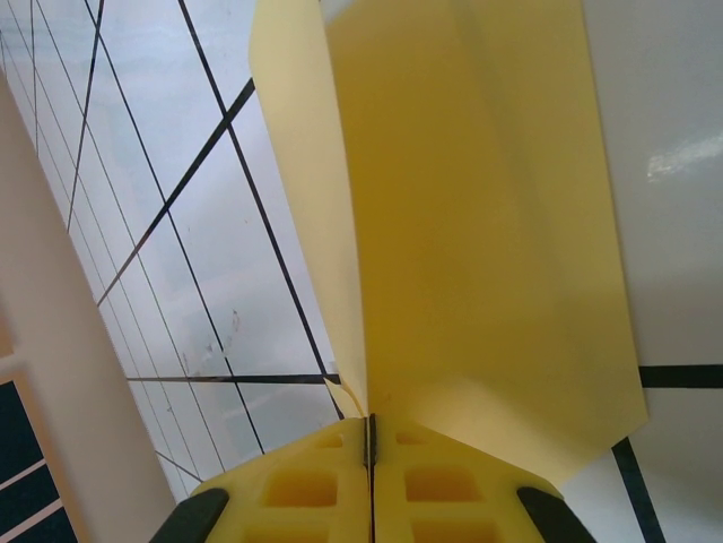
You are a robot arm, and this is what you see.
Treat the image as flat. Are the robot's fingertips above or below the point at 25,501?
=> In the image, the robot's fingertips are above the point at 25,501.
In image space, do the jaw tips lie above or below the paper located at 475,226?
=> In the image, the jaw tips are below the paper located at 475,226.
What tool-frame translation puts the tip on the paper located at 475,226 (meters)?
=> Seen from the gripper's frame, the fingertips reach the paper located at 475,226 by moving 0.021m to the right, 0.040m up and 0.020m forward.
